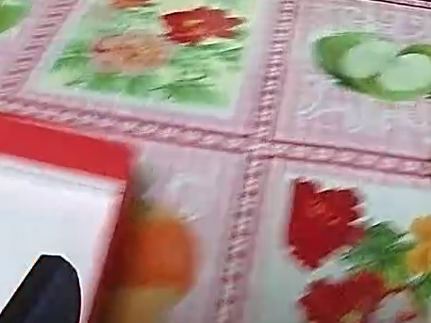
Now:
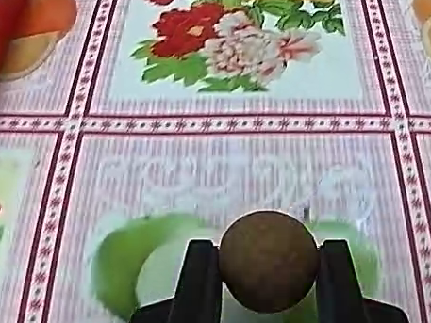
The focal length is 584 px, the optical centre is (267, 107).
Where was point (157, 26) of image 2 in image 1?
[304, 304]
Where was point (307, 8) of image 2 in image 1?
out of view
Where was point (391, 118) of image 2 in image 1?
out of view
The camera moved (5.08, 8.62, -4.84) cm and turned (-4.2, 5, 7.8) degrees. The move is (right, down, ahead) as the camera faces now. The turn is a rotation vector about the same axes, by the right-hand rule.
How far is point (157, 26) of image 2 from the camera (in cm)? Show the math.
Match in image 1: (304, 304)
Lens distortion: too large to triangulate
Depth by eye: about 24.5 cm
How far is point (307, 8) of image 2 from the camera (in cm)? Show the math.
Match in image 1: out of view, so can't triangulate
Depth by eye: about 25.7 cm
